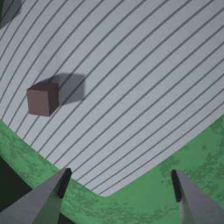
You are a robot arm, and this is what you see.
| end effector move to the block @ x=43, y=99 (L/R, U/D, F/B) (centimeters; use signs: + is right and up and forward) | [-10.4, +0.8, +10.5] |
